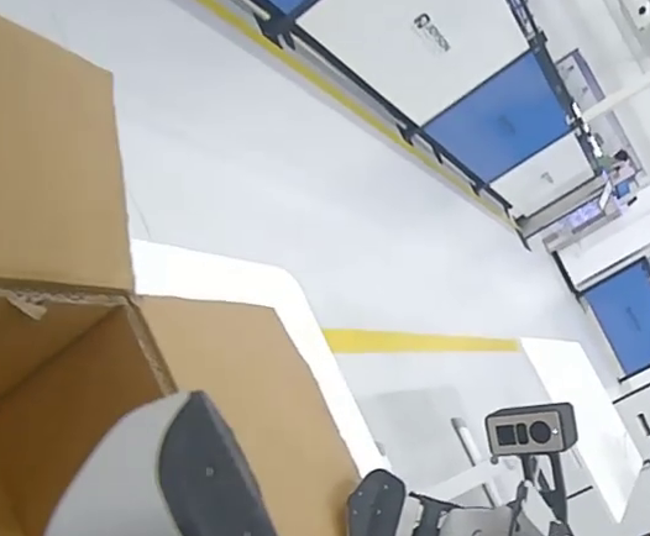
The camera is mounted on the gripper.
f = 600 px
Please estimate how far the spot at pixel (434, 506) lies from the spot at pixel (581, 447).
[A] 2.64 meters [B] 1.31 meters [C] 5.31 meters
[B]
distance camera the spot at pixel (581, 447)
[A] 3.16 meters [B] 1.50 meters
[B]
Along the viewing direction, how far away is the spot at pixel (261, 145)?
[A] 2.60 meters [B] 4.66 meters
[A]
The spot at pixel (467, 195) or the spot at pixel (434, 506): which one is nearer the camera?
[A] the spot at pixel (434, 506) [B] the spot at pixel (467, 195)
[A]
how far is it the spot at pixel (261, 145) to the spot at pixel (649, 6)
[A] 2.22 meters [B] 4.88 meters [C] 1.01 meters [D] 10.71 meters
[B]
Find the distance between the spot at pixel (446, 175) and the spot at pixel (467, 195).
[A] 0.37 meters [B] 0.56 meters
[A]
